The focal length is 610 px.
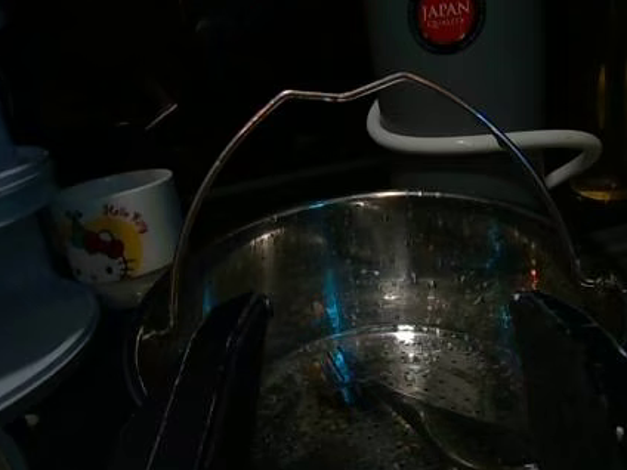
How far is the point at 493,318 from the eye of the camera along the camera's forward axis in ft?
0.697

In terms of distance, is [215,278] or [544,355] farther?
[215,278]

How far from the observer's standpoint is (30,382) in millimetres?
321

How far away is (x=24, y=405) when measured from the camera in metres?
0.313

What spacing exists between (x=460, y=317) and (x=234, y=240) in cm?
9.2

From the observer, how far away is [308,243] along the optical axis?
24.5cm

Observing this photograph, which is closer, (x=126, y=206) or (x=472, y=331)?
(x=472, y=331)

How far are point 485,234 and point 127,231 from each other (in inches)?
10.08

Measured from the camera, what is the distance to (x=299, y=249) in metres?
0.244

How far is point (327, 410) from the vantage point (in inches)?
7.69

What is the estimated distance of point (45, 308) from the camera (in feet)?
1.286

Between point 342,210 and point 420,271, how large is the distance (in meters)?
0.041

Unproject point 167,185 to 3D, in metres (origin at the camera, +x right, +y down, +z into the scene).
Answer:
(-0.100, -0.034, 0.423)

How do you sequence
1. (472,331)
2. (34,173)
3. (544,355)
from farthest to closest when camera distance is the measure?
1. (34,173)
2. (472,331)
3. (544,355)

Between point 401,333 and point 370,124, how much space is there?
0.765 feet

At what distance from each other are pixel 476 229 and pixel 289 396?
94 millimetres

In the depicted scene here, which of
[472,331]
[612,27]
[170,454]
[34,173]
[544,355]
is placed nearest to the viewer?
[170,454]

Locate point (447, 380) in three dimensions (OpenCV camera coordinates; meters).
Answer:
(0.045, 0.049, 0.201)

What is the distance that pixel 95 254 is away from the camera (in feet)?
1.321

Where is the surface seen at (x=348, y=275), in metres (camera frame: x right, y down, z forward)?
(0.014, 0.016, 0.242)

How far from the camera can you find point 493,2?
359mm

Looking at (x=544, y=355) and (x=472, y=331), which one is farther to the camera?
(x=472, y=331)

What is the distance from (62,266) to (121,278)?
0.052m
